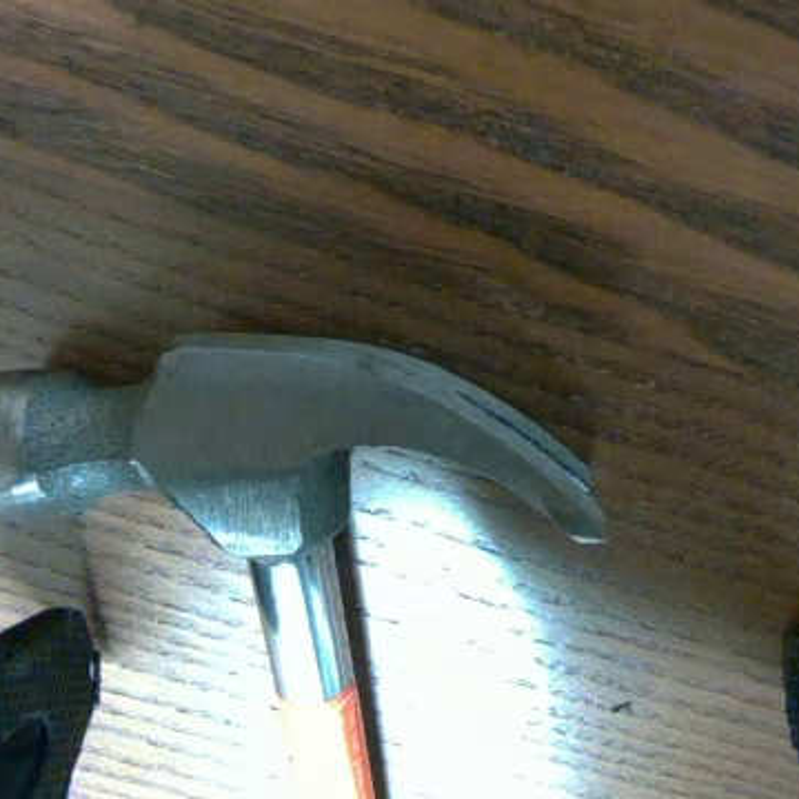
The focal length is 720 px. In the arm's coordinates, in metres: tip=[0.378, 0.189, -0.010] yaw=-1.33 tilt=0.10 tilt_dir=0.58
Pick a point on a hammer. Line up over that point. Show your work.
Hammer: pixel (236, 431)
Going straight down, the gripper lands at: (439, 643)
Error right in the image ≈ -0.021 m
Error up in the image ≈ 0.035 m
Image right, in the arm's axes = (cos(yaw), sin(yaw)) = (cos(-1.33), sin(-1.33)) = (0.238, -0.971)
Image up, in the arm's axes = (-sin(yaw), cos(yaw)) = (0.971, 0.238)
Move = error right · image right + error up · image up = -0.021 · (0.238, -0.971) + 0.035 · (0.971, 0.238) = (0.029, 0.029) m
Goal = tip + move = (0.378, 0.189) + (0.029, 0.029) = (0.407, 0.218) m
Distance to move = √(0.029² + 0.029²) = 0.041 m
Lined up to begin with (within 0.02 m)? 0.041 ≥ 0.02, so no
